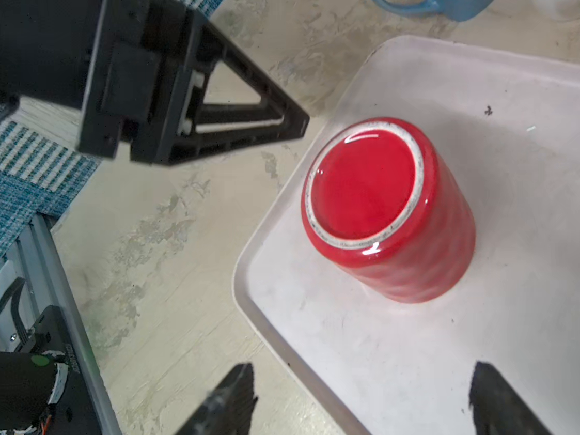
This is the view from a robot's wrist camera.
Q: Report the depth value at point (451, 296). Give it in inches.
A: 8.4 in
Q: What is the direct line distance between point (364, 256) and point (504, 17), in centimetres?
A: 24.5 cm
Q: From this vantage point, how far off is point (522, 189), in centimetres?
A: 20.4 cm
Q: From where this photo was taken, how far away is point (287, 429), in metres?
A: 0.256 m
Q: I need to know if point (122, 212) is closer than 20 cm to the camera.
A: nope
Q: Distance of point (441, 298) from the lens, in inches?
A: 8.5 in
